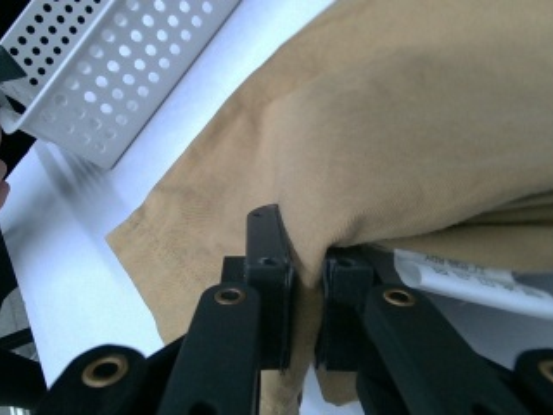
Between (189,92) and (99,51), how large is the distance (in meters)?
0.075

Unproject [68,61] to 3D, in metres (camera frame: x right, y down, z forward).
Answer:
(-0.148, -0.104, 0.257)

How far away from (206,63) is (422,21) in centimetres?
18.9

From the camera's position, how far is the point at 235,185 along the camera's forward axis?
23.4cm

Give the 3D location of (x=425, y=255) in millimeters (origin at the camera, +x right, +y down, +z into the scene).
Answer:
(37, 12, 94)

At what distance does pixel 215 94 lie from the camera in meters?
0.298

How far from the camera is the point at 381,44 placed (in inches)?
7.96

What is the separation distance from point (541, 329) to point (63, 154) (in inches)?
16.64

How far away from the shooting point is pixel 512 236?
9.6 centimetres

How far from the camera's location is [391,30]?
20.1 centimetres

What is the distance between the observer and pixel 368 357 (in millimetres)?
67

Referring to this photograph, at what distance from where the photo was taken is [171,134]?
12.01 inches

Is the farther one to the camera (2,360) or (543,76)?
(2,360)

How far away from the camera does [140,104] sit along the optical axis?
1.031ft

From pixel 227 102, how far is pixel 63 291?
0.203 metres

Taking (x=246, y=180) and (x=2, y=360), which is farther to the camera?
(x=2, y=360)

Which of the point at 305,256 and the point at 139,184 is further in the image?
the point at 139,184

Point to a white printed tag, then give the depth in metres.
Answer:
(477, 282), 0.088 metres
